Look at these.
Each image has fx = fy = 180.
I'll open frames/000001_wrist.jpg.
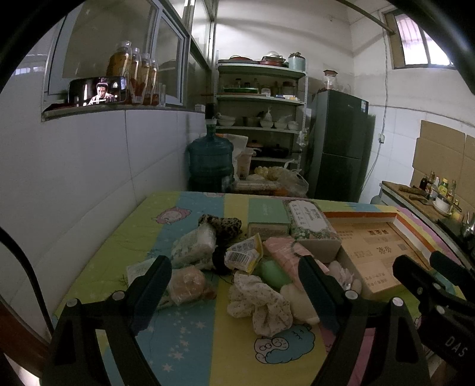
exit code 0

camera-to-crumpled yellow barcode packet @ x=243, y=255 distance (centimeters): 23.4
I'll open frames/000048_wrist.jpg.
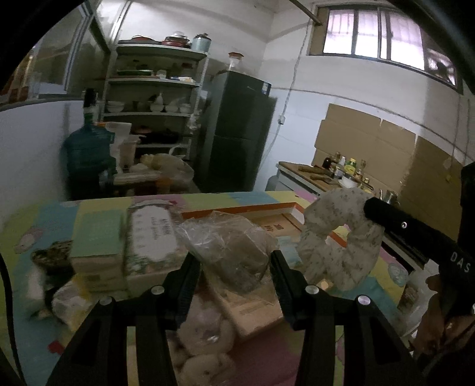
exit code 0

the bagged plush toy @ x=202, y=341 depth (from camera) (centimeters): 13.5
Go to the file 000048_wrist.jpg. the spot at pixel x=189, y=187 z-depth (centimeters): 111.5
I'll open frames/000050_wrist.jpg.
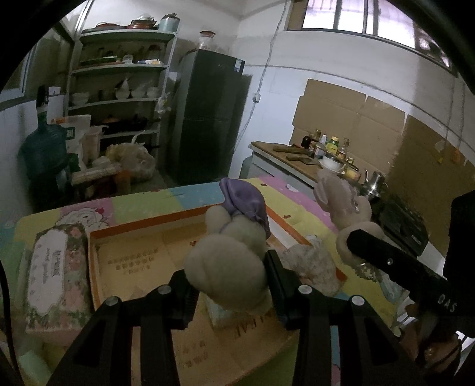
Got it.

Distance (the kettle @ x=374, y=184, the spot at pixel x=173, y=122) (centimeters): 194.2
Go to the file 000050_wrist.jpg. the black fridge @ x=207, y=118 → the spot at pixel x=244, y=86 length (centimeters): 65.6
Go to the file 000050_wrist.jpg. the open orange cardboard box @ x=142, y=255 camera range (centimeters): 21.9
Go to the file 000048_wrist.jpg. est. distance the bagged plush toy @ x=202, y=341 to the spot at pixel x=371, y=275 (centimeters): 37.0
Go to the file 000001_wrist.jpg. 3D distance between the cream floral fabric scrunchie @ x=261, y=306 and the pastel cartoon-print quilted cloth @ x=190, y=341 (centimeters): 9.4
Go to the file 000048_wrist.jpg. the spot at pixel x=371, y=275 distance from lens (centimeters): 29.9
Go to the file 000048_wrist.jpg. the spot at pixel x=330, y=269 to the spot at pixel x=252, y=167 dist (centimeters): 221.0
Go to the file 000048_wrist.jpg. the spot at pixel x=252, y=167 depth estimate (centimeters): 228.3
